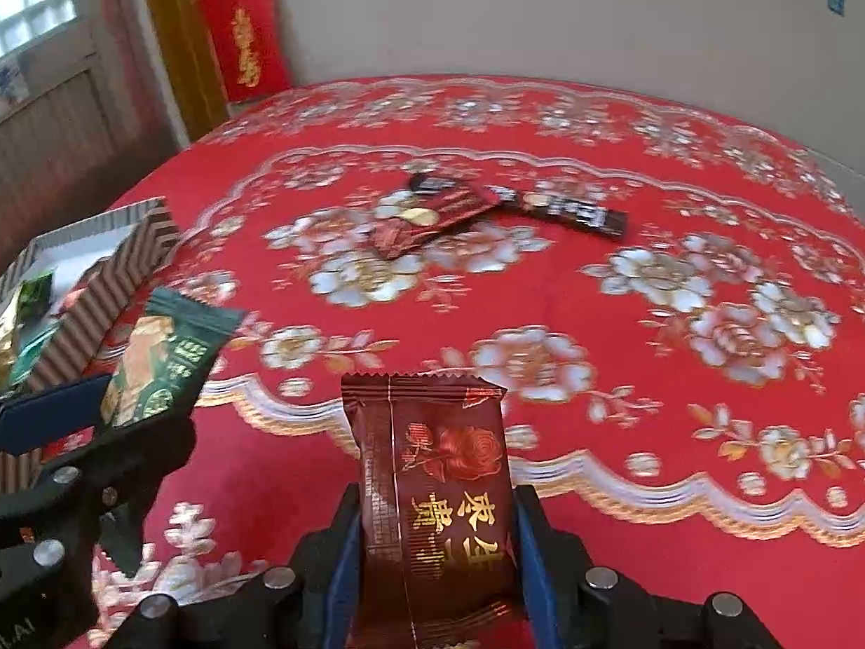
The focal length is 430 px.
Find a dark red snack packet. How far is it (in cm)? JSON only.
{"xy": [438, 563], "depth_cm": 9.5}
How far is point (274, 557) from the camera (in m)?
0.14
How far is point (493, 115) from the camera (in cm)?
38.2
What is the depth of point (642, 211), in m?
0.26
